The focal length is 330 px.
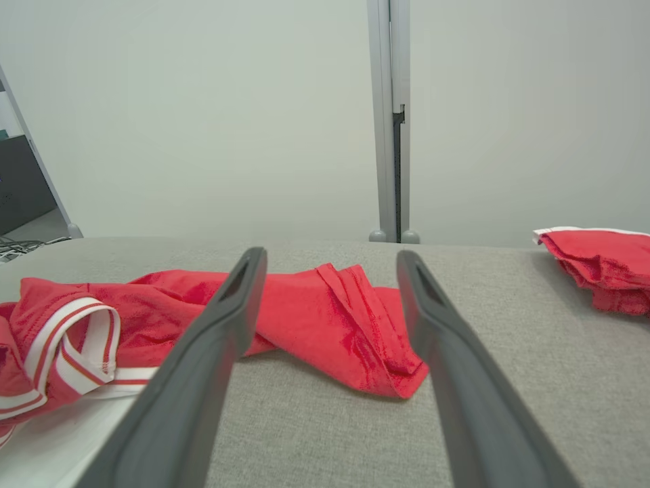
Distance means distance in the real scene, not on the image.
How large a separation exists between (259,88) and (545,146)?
53.6 cm

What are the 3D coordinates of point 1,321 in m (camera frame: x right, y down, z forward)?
(-0.196, 0.047, 0.198)

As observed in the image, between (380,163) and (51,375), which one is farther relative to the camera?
(380,163)

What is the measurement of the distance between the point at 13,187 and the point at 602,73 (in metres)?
2.471

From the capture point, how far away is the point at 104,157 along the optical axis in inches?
33.91

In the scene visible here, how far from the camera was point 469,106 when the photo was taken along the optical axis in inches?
21.78

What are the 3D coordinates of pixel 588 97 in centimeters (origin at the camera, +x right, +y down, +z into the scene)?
(41.7, -23.1, 49.4)

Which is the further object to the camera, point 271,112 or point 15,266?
point 271,112

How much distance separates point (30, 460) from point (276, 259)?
269 mm

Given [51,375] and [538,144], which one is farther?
[538,144]

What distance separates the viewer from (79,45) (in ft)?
2.387

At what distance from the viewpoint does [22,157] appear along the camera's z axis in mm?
1799

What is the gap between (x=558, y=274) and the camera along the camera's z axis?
0.316 metres

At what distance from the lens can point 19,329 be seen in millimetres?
202

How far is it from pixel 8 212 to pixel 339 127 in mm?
2035

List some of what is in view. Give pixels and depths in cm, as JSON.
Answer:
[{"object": "garment", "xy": [323, 319], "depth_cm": 24.3}]

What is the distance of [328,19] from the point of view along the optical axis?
0.558m

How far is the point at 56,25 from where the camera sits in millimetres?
722
